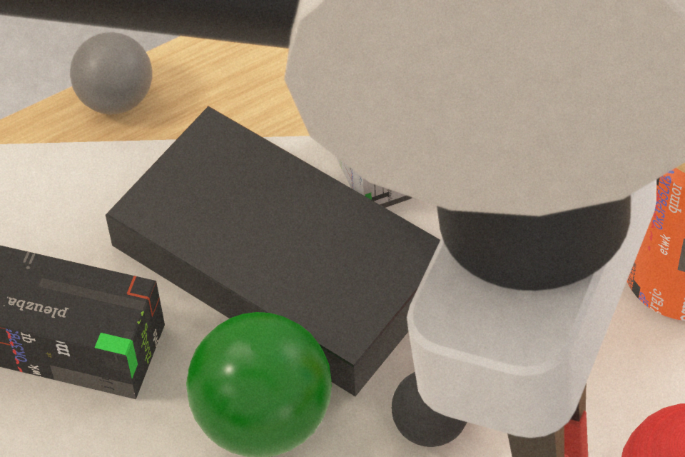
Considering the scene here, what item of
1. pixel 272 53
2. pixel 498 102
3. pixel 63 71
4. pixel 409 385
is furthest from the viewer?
pixel 63 71

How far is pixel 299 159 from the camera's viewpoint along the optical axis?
39.24 inches

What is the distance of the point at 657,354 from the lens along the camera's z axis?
0.962m

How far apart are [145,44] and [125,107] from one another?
0.842 meters

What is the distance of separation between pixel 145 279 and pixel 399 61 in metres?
0.485

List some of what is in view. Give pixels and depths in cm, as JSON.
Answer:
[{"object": "box", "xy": [275, 242], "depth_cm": 96.9}]

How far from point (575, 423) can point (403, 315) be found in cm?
25.3

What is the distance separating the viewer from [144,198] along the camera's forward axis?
3.236 feet

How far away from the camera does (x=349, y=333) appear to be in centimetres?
94.0

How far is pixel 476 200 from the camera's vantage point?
0.521 meters

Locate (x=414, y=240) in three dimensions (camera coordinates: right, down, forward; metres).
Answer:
(0.035, 0.006, 0.968)

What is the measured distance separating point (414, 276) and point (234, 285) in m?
0.086

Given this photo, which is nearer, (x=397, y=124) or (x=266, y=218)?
(x=397, y=124)

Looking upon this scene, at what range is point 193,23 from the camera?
1.631ft

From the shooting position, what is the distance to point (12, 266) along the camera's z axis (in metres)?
0.951

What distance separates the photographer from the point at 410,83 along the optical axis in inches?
19.01

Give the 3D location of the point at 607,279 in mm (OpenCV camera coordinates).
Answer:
(80, 15, 607)

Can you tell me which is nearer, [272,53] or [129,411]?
[129,411]
